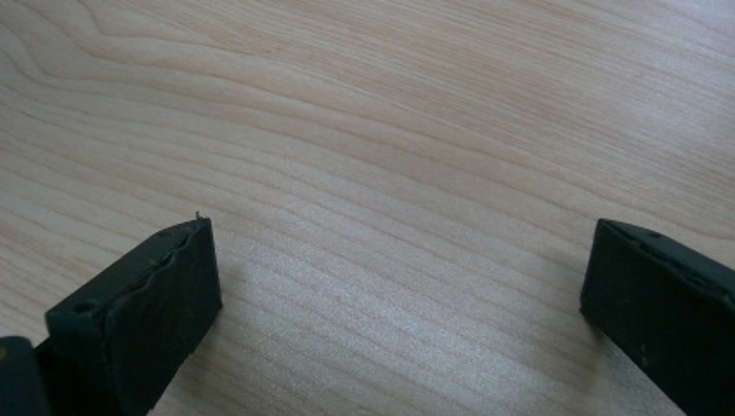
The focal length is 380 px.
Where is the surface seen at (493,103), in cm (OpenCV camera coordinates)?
(4.2, -3.5, 12.5)

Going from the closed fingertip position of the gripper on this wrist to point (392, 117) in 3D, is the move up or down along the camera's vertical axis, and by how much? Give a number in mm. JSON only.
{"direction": "up", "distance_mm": 36}

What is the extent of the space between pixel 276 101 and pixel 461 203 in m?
0.069

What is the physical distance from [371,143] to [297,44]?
5.2 centimetres

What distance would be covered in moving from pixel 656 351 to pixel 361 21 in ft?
0.441

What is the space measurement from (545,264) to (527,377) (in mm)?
29

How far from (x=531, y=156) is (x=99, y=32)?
162mm

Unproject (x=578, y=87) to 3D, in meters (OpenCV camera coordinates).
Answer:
(0.072, -0.041, 0.128)

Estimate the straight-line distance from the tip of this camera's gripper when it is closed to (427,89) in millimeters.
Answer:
50

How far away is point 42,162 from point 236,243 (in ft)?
0.230

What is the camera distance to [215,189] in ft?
0.364

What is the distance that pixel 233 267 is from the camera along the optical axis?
3.97 inches

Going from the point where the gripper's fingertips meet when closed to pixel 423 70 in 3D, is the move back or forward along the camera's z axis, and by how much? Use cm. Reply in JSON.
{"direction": "forward", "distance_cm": 1.9}

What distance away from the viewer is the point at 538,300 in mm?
96

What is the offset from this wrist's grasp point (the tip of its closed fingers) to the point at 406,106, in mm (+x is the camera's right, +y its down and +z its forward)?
(4, -40, 12)

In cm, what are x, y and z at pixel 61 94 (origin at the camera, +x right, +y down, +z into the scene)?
(-10.5, -3.9, 12.8)

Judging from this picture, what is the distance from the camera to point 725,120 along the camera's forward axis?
121 mm

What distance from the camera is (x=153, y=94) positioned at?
0.419ft

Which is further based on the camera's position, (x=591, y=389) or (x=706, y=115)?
(x=706, y=115)

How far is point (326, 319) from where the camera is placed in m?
0.094

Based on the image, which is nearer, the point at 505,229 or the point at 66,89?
the point at 505,229

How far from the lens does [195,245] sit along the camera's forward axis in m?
0.073

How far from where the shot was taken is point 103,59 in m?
0.135

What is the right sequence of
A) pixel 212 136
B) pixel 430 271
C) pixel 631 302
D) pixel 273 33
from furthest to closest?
pixel 273 33 → pixel 212 136 → pixel 430 271 → pixel 631 302

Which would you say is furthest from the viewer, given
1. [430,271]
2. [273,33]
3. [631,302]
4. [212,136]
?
[273,33]

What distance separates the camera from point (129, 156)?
0.116 m

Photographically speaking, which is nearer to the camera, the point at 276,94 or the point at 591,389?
the point at 591,389
